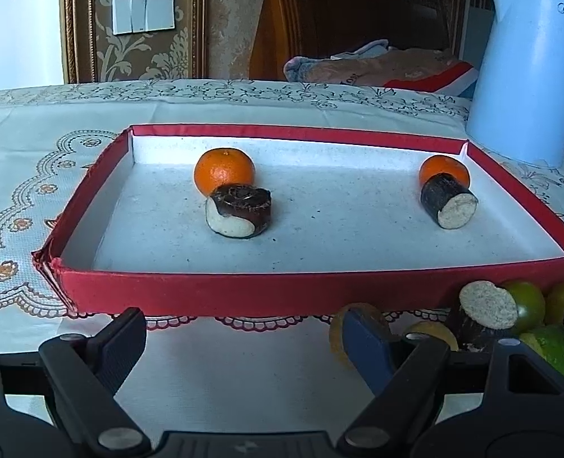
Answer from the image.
Depth-wise, which is further back, the spot at pixel <381, 193> or the spot at pixel <231, 55>?
The spot at pixel <231, 55> lies farther out.
What depth would a depth sensor at the camera report for the spot at pixel <244, 404>? [centimetres] Roughly is fine.
About 16 centimetres.
Compute the depth of the spot at pixel <409, 227> in camera coordinates. [centimetres] Roughly is fine.
29 centimetres or so.
Which is nearest the camera out of the spot at pixel <321, 254> and the spot at pixel <473, 225>?
It's the spot at pixel <321, 254>.
Distance of the spot at pixel <339, 120> from the lens? [centimetres] Roughly is fine.
Roughly 49 centimetres from the viewpoint.
dist the spot at pixel <231, 55> to the spot at pixel <381, 193>? [centimetres] Roughly is fine.
103 centimetres
